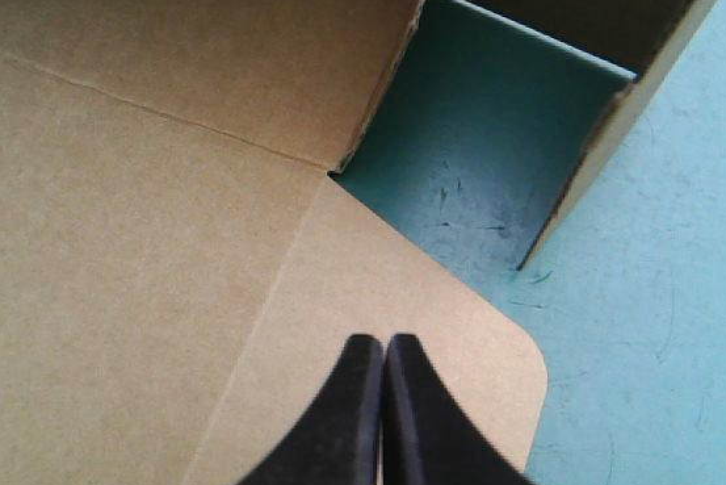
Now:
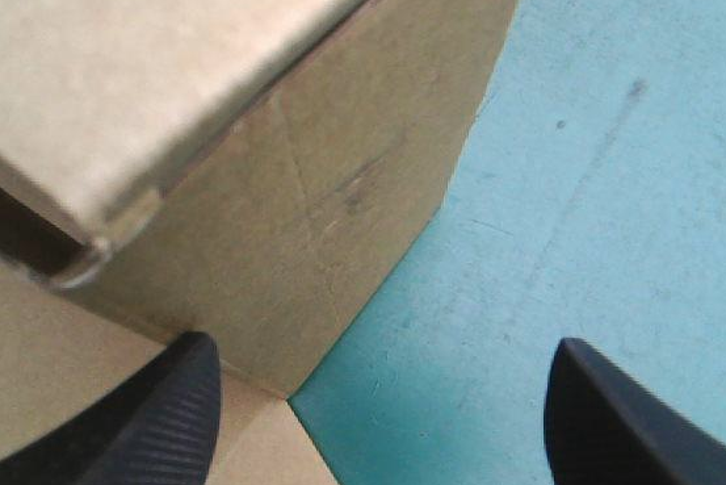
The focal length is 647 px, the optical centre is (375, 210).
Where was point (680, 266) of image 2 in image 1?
[707, 27]
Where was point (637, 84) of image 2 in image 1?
out of view
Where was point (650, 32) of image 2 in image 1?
out of view
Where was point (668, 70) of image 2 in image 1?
out of view
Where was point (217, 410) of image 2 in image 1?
on the gripper
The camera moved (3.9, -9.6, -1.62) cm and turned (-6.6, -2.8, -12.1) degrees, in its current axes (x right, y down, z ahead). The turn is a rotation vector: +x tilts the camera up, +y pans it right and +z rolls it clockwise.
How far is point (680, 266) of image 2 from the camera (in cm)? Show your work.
Match in image 1: (707, 27)
Lens distortion: small
Corrected for the turn = (707, 27) rotated by (6.6, 2.8, 12.1) degrees = (802, 21)
Disparity in y = 21 - 266 = -245 px
Pixels from centre = 21 - 210 = -189 px
Depth = (focal length * move down - pixels from centre * move ahead) / disparity = (647 * (-9.6) - (-189) * (-1.62)) / (-245) = (-6211.2 - 306.18) / (-245) = -6517.38 / (-245) = 26.6 cm
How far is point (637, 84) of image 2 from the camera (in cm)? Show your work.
Match in image 1: out of view, so can't triangulate
Depth ~ 28.5 cm
